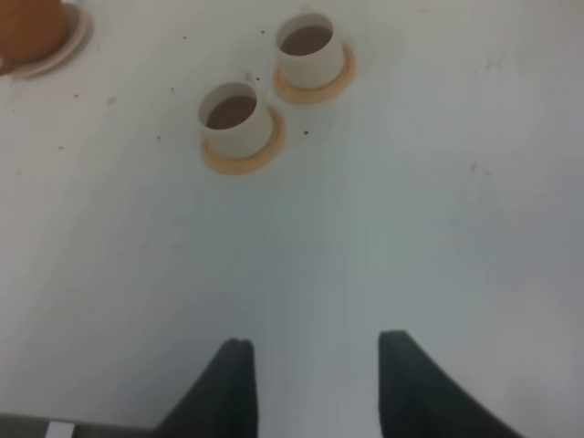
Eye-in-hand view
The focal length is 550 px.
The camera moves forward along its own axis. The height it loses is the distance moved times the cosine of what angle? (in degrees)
36°
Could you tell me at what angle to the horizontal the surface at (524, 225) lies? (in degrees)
0°
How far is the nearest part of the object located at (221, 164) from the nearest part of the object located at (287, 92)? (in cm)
1.7 cm
